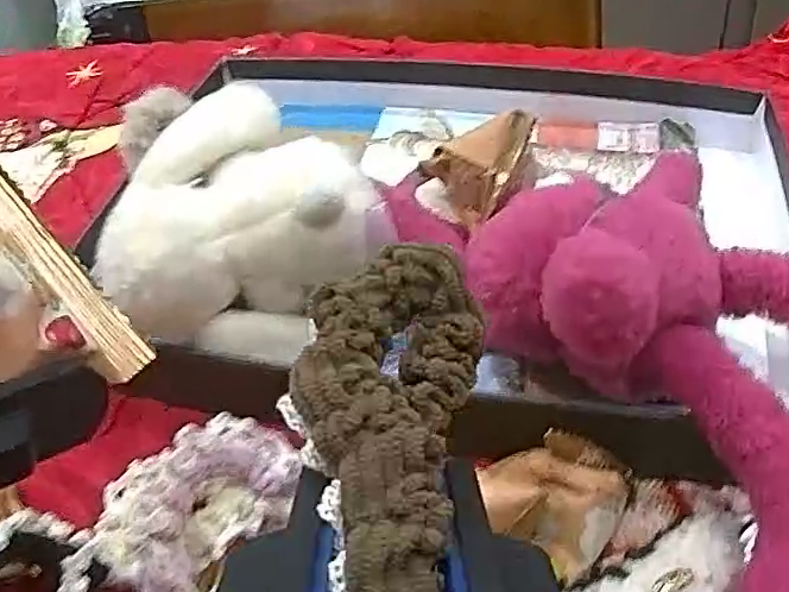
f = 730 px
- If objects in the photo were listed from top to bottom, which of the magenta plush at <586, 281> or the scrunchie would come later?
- the scrunchie
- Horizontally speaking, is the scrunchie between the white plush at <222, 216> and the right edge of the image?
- yes
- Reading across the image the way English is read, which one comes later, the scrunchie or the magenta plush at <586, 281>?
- the magenta plush
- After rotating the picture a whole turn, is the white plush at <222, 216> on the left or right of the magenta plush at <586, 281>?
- left
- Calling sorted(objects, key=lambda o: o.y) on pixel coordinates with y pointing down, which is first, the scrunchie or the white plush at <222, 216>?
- the white plush
